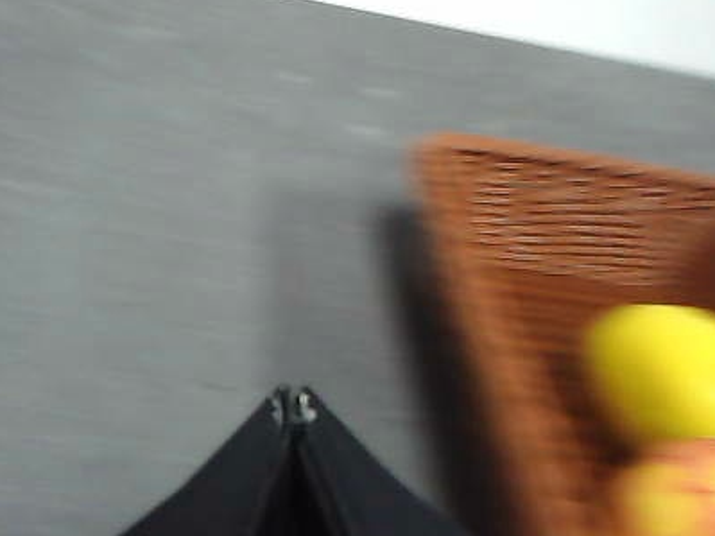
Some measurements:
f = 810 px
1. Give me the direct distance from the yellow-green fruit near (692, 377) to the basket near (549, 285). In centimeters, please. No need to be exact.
about 13 cm
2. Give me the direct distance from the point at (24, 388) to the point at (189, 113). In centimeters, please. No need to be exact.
about 24 cm
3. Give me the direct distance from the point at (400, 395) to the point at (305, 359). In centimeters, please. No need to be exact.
about 4 cm
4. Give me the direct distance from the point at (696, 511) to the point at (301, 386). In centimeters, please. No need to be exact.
about 14 cm
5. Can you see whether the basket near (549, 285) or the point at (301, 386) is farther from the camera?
the basket near (549, 285)
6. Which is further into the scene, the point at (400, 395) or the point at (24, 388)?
the point at (400, 395)
